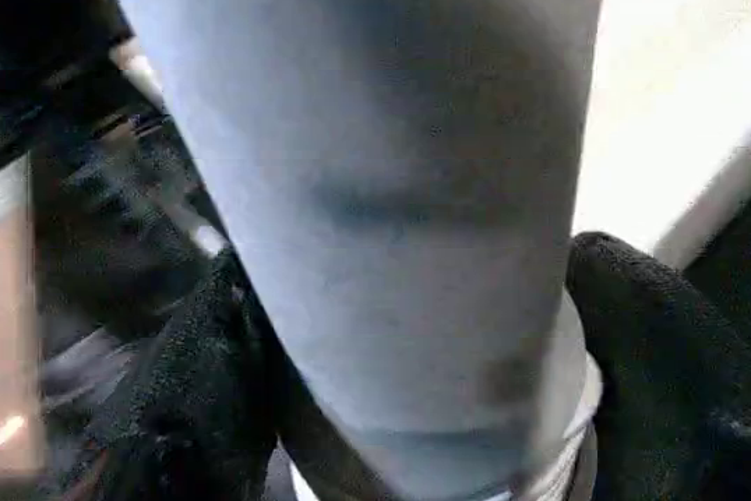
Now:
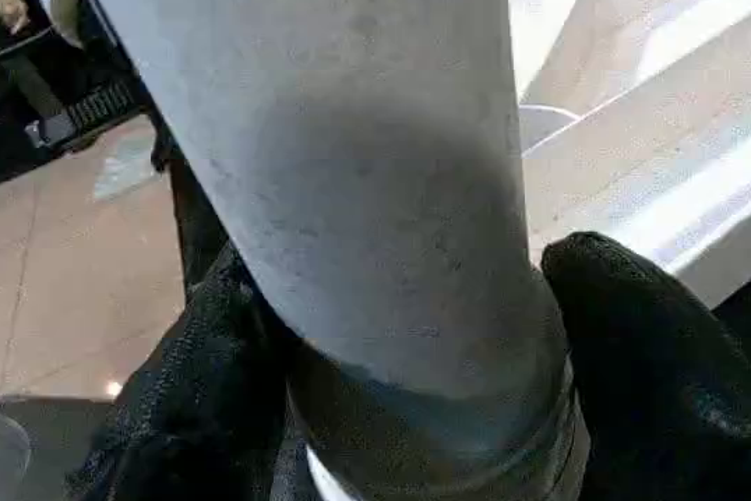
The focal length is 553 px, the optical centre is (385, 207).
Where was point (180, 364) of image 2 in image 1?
on the gripper
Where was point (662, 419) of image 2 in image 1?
on the gripper
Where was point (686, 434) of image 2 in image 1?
on the gripper
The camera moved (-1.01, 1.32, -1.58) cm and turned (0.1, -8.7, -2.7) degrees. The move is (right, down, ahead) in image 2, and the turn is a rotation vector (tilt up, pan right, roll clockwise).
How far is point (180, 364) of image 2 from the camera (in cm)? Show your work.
Same point in image 1: it moves with the camera, so can't triangulate
Estimated depth ≈ 7.0 cm
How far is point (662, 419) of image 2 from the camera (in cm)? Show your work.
Same point in image 1: it moves with the camera, so can't triangulate
Estimated depth ≈ 7.0 cm
